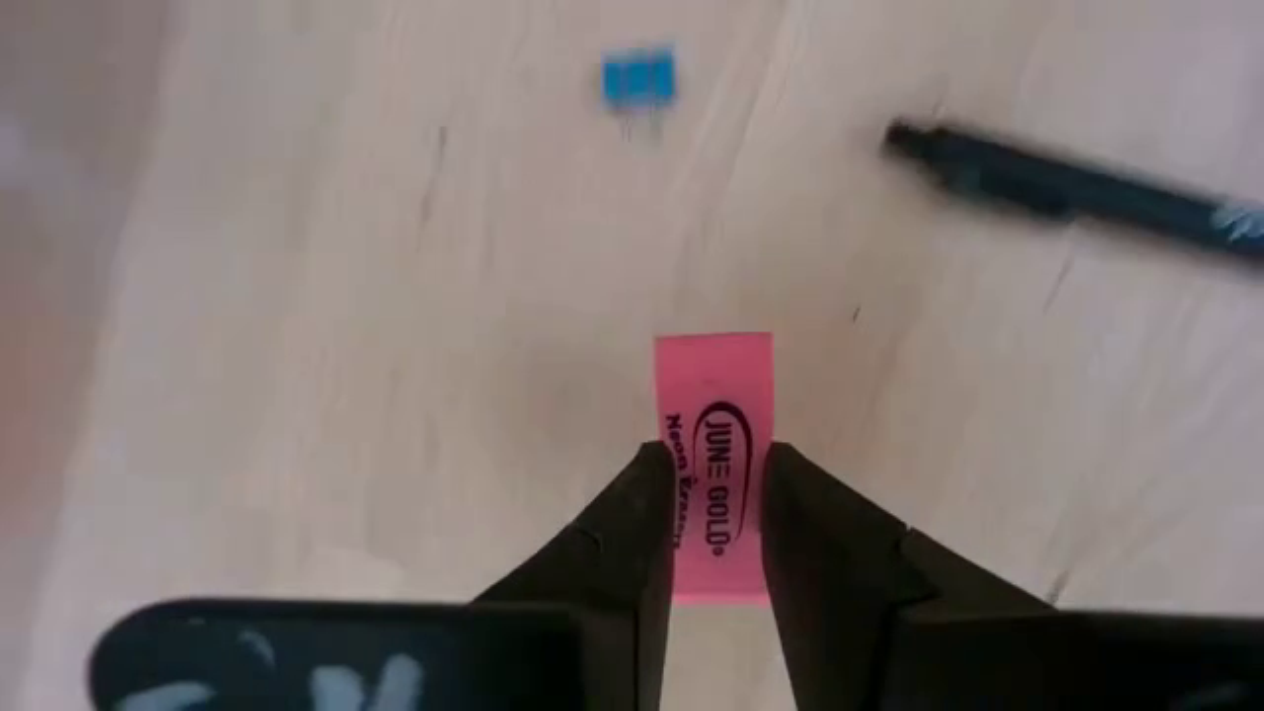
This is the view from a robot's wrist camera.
| the pink eraser depth estimate | 9.4 cm |
| object width the tiny blue scrap | 1.6 cm |
| viewer distance to the tiny blue scrap | 14.1 cm |
